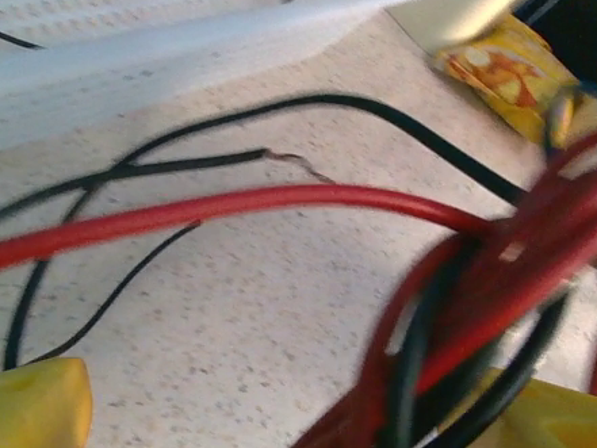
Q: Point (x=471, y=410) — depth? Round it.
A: 3 inches.
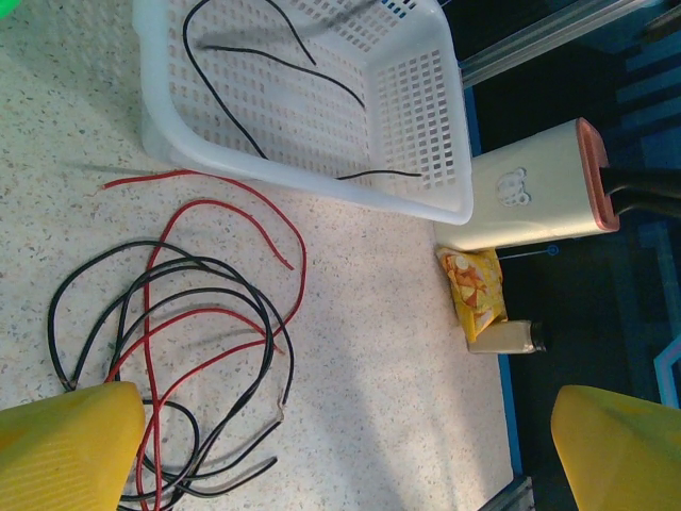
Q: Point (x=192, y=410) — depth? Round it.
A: 12 inches.
